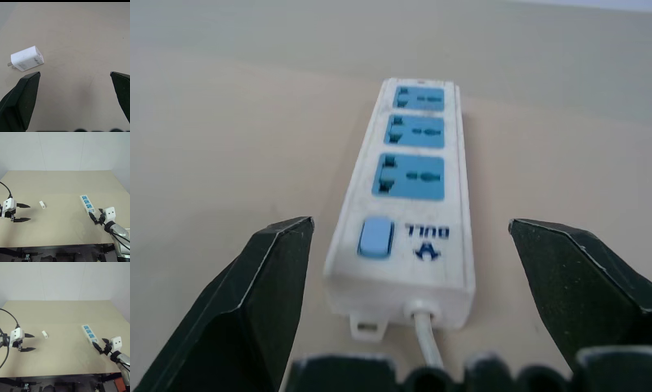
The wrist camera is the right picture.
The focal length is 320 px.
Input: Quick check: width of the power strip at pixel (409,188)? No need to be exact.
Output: Roughly 6 centimeters.
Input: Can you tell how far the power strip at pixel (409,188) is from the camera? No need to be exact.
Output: The depth is 15 centimeters.
